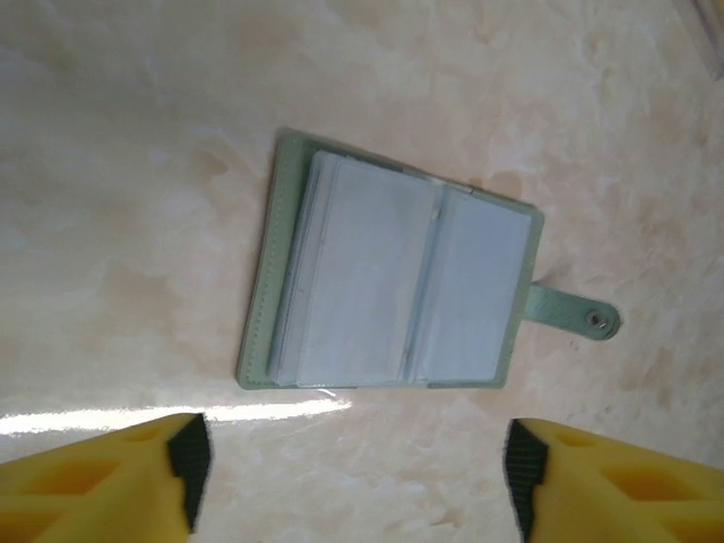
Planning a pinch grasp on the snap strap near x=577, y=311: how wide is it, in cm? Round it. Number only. 2
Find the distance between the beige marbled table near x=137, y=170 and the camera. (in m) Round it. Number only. 0.15
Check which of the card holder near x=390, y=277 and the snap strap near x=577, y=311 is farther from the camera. snap strap
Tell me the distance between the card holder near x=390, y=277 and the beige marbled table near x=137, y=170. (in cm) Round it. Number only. 11
